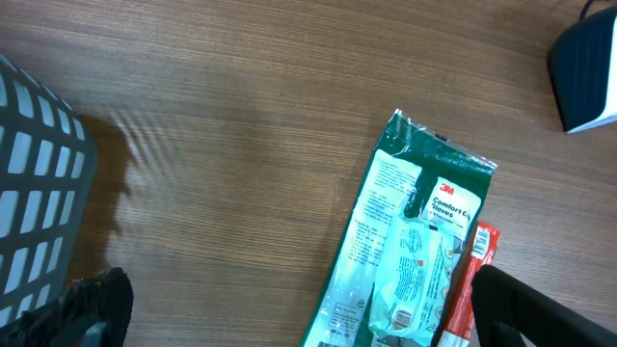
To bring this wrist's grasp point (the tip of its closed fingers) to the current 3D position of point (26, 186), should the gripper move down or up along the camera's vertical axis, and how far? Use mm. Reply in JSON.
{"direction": "up", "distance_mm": 26}

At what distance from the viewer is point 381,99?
0.341 meters

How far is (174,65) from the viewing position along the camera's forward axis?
1.022 ft

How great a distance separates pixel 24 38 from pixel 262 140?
0.242 m

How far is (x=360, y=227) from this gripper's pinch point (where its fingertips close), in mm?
218

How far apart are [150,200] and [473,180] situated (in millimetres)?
333

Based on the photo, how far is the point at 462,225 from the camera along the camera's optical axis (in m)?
0.328

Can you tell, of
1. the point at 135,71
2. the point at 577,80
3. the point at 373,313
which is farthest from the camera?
the point at 577,80

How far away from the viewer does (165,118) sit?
0.306 metres

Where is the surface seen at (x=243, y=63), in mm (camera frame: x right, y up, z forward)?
(-67, 115, 322)

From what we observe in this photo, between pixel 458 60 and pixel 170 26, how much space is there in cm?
31.7

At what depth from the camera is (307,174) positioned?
0.322 meters

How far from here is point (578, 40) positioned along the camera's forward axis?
1.073 ft

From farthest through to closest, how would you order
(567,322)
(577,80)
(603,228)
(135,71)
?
(603,228) > (577,80) > (135,71) > (567,322)

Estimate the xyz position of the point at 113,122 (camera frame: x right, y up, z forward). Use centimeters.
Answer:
(-18.8, 4.9, 29.8)

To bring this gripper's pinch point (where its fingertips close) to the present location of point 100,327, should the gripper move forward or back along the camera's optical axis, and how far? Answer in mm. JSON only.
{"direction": "back", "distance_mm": 21}

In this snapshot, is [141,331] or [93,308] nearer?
[93,308]

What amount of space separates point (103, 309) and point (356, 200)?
25.9cm

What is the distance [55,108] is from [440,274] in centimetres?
34.2

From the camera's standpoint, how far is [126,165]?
11.69 inches

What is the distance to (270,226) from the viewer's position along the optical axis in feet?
1.024

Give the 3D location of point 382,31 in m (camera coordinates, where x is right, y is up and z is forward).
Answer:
(0.082, 0.160, 0.348)

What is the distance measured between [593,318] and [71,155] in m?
0.555

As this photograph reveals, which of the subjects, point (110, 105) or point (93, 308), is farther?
point (110, 105)

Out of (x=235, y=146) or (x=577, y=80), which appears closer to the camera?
(x=235, y=146)

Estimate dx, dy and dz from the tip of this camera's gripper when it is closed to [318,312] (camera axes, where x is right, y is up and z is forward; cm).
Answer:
(1.0, -9.5, 19.5)

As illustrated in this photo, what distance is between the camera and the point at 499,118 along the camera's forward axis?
0.361 m
